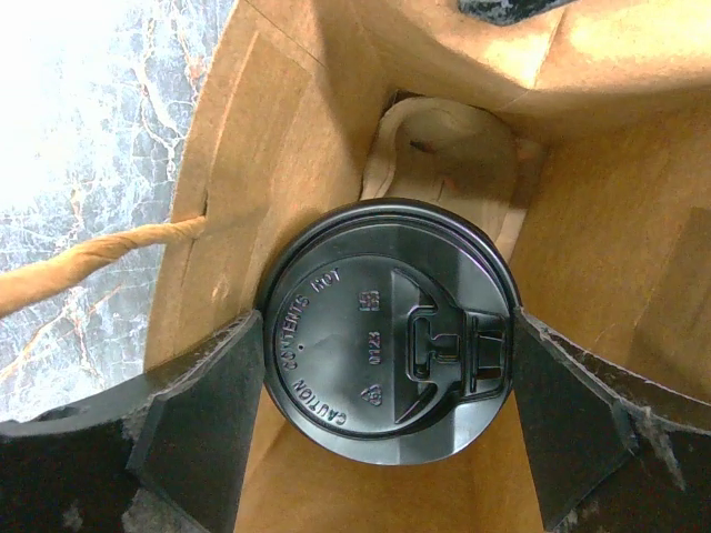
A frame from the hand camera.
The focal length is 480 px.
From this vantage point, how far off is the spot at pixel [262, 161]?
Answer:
123 mm.
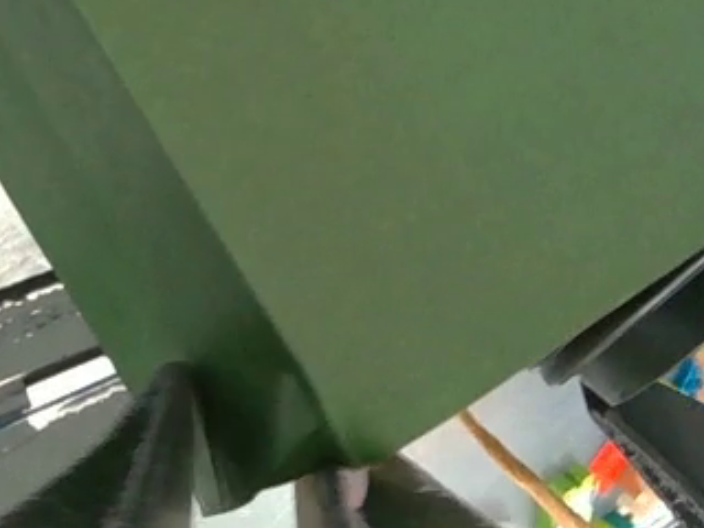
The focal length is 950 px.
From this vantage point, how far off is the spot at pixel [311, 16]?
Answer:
110 mm.
